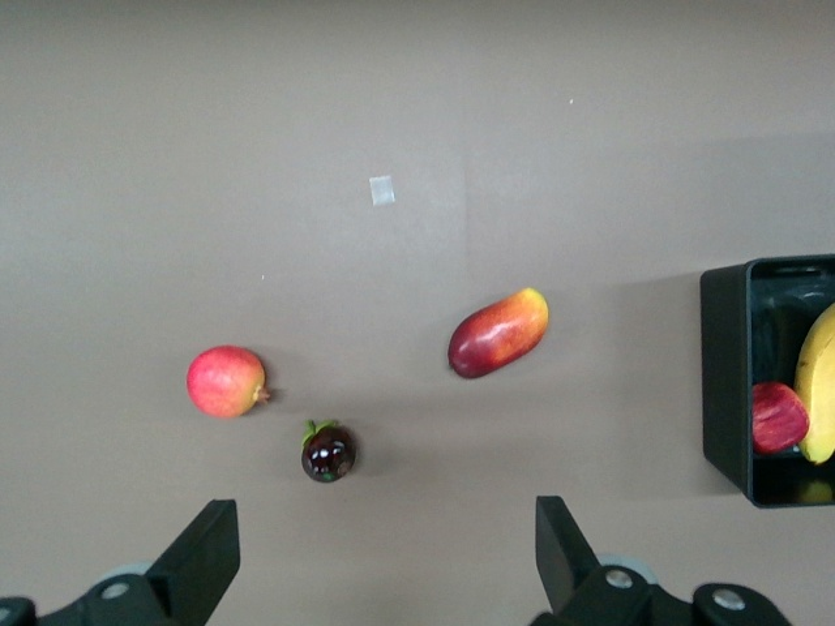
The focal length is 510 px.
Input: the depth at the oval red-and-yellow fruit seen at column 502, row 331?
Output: 51.5 cm
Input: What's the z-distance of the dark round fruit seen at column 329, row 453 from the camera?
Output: 53.3 cm
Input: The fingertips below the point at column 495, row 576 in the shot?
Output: No
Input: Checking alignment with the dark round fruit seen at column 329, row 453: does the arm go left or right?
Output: Left
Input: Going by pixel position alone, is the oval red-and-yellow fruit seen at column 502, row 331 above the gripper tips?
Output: Yes
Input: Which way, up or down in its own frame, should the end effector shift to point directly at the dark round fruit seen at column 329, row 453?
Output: Down
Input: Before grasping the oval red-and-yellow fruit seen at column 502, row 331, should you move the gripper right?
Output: Yes
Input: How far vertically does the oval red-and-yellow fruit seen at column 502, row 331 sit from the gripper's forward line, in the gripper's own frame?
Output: Up: 1.8 cm
